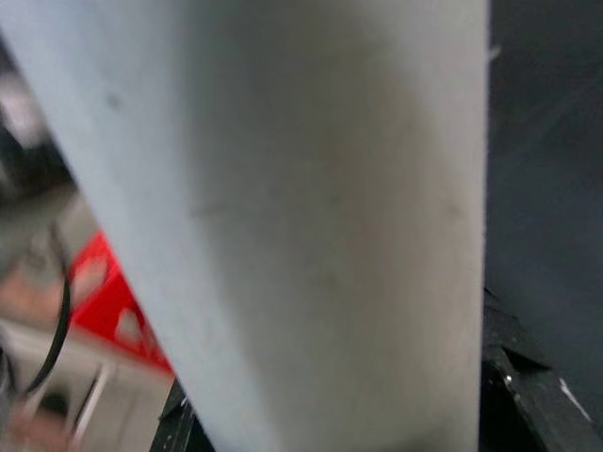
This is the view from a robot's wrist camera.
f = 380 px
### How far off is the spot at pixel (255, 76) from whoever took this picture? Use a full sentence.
Along the camera's viewing axis, the spot at pixel (255, 76) is 39 millimetres out.

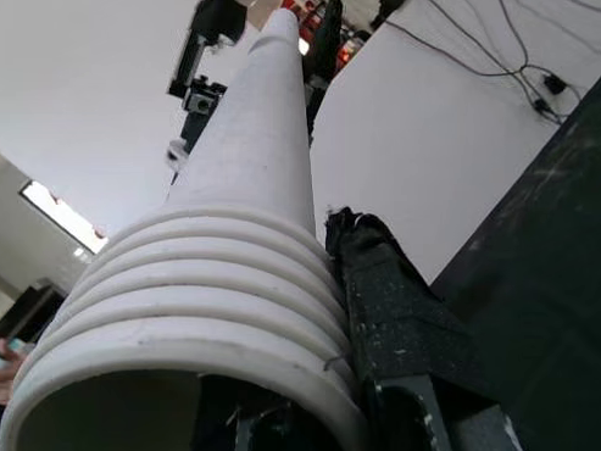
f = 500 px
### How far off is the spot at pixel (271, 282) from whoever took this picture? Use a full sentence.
Along the camera's viewing axis, the spot at pixel (271, 282) is 67 millimetres out.

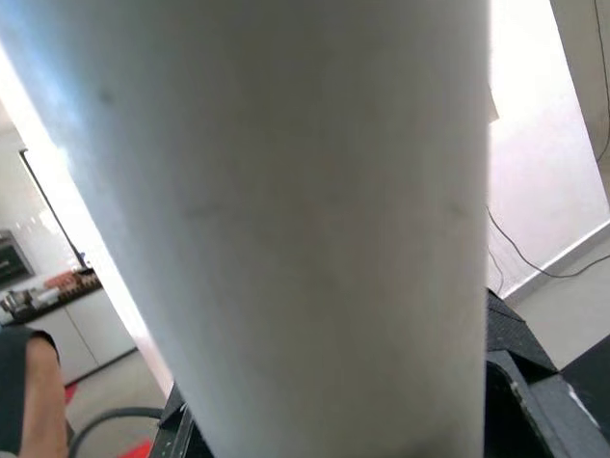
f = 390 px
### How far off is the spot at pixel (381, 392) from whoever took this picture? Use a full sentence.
Along the camera's viewing axis, the spot at pixel (381, 392) is 57 millimetres out.

